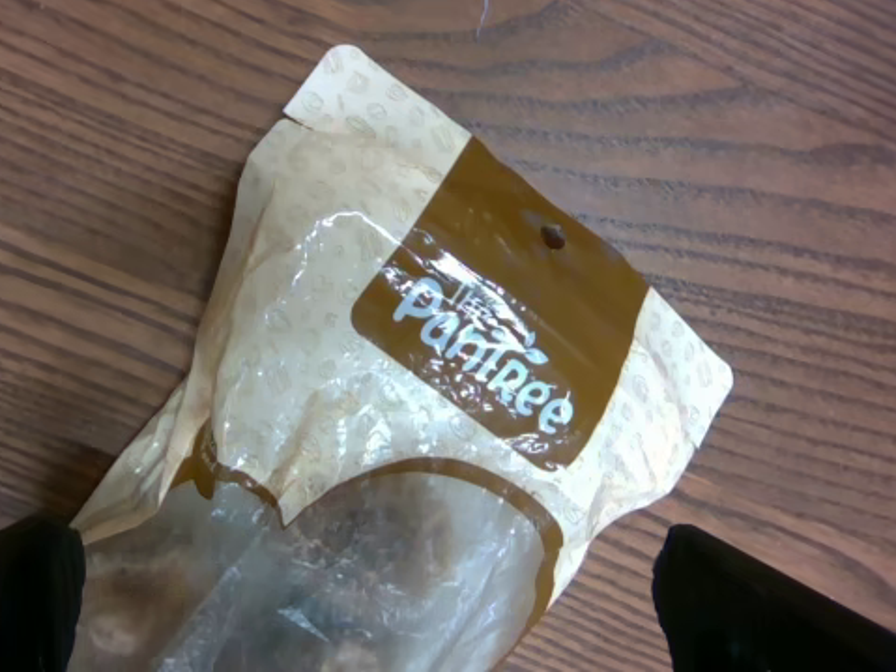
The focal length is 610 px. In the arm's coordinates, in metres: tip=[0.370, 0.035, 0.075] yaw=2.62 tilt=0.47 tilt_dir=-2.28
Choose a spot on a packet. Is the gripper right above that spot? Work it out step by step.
Packet: at (449, 394)
Spot straight below the gripper: (339, 475)
Offset right in the image ≈ 0.027 m
Offset up in the image ≈ 0.019 m
Image right, in the arm's axes = (cos(yaw), sin(yaw)) = (cos(2.62), sin(2.62)) = (-0.867, 0.498)
Image up, in the arm's axes = (-sin(yaw), cos(yaw)) = (-0.498, -0.867)
Move = offset right * image right + offset up * image up = 0.027 * (-0.867, 0.498) + 0.019 * (-0.498, -0.867) = (-0.033, -0.003) m
New position = tip + move = (0.370, 0.035) + (-0.033, -0.003) = (0.337, 0.032) m
Length of the move = sqrt((-0.033)^2 + (-0.003)^2) = 0.033 m
Lined up (within 0.02 m)? 0.033 >= 0.02, so no
